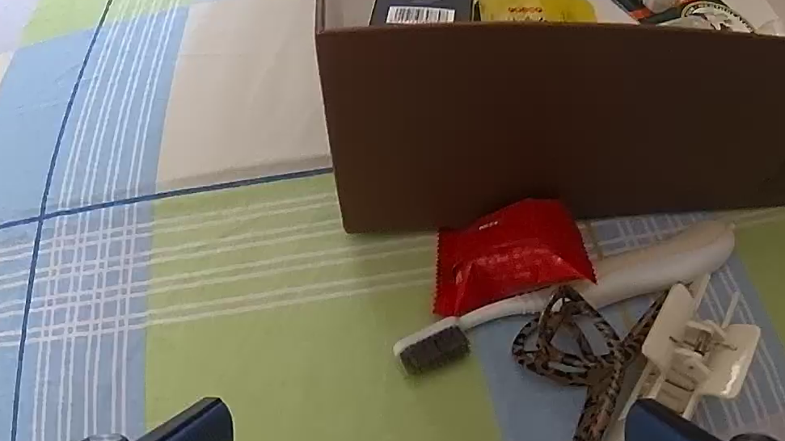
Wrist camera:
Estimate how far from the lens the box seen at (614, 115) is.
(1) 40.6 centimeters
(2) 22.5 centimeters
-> 2
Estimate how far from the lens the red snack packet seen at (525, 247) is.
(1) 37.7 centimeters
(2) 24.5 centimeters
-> 2
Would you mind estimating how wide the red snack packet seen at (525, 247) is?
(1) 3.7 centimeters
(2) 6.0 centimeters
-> 1
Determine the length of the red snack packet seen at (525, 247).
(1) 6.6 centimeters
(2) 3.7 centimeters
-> 1
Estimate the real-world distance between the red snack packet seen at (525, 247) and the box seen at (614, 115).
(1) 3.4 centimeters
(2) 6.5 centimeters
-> 2
